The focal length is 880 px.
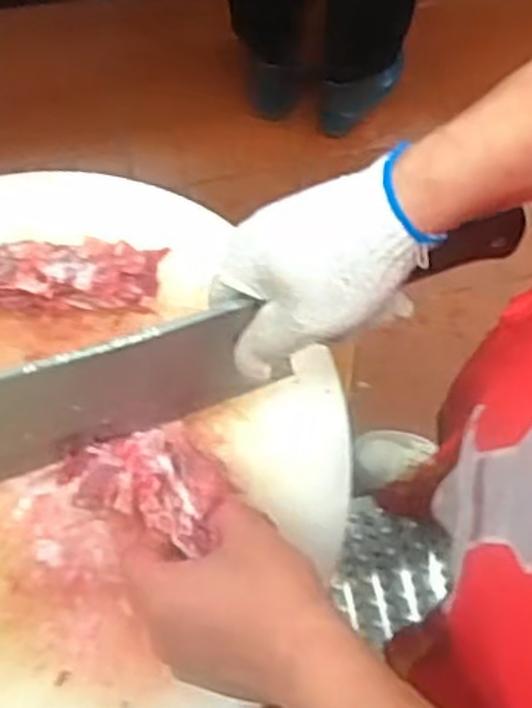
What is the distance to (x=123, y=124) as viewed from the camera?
5.532 feet

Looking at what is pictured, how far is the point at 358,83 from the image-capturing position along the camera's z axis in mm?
1446

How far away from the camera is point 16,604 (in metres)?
0.563

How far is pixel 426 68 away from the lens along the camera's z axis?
164.2cm

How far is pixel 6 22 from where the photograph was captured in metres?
1.624

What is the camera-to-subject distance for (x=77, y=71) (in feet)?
5.356

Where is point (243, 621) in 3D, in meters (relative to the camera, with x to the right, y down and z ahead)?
(-0.011, 0.132, 0.459)

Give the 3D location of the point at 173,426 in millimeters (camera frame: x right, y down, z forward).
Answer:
(-58, 44, 564)

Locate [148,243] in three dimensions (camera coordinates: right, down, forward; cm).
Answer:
(-8.4, -7.9, 62.7)

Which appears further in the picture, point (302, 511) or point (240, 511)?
point (302, 511)

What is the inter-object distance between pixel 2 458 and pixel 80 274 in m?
0.127

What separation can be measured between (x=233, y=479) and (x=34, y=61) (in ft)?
4.213

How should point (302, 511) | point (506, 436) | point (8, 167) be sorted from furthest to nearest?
point (8, 167), point (302, 511), point (506, 436)

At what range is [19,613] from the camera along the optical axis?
561 mm

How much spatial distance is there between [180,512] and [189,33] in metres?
1.300

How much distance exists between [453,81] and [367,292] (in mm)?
1331

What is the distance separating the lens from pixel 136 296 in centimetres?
59.6

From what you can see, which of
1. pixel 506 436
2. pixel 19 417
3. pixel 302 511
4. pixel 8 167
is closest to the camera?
pixel 506 436

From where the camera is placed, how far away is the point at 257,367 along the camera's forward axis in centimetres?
49.7

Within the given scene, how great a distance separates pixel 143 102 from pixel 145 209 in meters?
1.111

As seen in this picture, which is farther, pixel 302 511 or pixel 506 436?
pixel 302 511

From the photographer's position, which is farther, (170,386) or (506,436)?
(170,386)

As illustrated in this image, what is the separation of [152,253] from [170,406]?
0.125 m
